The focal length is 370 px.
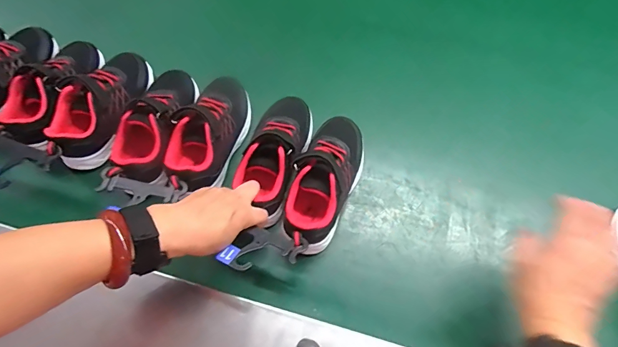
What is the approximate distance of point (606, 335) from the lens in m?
0.469

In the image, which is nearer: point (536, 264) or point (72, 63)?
point (536, 264)

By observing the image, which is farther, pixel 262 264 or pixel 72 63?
pixel 72 63

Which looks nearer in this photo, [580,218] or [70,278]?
[70,278]

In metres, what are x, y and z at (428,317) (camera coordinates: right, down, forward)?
(0.146, 0.176, 0.447)

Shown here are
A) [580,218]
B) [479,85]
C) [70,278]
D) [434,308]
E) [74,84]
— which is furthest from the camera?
[479,85]

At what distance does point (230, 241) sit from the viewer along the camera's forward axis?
39.7 centimetres

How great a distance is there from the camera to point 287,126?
50.4 centimetres

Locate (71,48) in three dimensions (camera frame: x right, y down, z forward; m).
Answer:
(-0.377, -0.199, 0.582)

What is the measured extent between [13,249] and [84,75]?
1.061ft

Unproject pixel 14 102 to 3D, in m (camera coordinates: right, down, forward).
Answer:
(-0.421, -0.101, 0.523)

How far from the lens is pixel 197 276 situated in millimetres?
453

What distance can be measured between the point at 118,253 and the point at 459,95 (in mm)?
688

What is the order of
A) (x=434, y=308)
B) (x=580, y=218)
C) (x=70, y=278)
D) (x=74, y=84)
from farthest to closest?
(x=74, y=84) → (x=434, y=308) → (x=580, y=218) → (x=70, y=278)

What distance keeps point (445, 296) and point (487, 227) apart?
4.42 inches

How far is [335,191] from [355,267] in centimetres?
10.6

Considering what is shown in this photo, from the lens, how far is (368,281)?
18.24 inches

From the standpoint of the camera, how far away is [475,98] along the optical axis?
75.1 centimetres

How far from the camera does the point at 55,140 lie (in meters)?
0.462

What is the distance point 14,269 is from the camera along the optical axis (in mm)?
271

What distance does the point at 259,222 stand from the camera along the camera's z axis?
1.401 ft

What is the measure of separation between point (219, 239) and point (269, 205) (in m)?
0.089

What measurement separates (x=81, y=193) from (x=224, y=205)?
267mm
